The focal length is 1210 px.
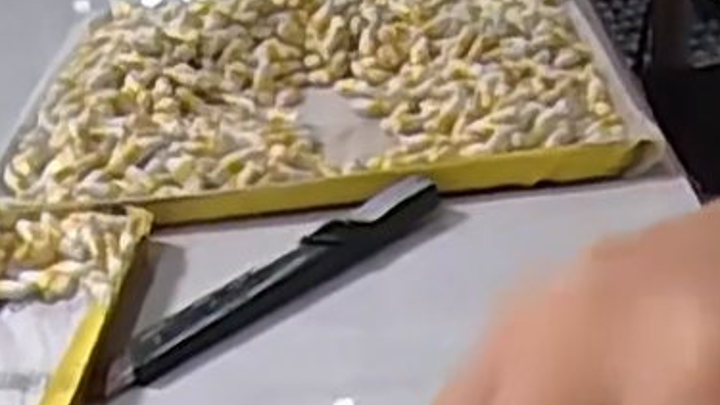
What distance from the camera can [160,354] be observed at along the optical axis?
34.0 centimetres

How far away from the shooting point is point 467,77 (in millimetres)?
477

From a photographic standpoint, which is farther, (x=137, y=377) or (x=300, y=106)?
(x=300, y=106)

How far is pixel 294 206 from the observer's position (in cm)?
41.6

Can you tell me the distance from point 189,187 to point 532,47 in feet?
0.518

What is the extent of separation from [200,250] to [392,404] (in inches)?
4.45

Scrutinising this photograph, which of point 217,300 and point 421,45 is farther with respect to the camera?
point 421,45

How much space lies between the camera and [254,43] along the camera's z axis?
52.3 cm

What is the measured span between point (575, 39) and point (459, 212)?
0.431 ft

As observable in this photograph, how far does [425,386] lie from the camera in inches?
12.59

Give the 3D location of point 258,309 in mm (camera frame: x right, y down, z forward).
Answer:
(-30, 31, 354)

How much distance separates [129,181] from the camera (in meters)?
0.421

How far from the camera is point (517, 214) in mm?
409

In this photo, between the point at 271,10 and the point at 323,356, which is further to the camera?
the point at 271,10

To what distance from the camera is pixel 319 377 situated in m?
0.328

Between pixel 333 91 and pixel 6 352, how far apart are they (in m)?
0.205

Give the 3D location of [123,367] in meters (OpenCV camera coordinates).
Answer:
(-0.065, 0.045, 0.338)

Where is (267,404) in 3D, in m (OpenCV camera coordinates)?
(-0.024, 0.053, 0.321)

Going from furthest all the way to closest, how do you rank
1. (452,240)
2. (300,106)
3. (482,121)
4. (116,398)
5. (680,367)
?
(300,106)
(482,121)
(452,240)
(116,398)
(680,367)

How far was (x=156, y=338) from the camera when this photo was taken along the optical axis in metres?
0.343

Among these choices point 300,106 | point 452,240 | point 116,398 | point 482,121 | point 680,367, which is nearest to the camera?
point 680,367

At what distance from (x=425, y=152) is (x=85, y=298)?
0.431ft

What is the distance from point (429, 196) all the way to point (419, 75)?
0.336ft
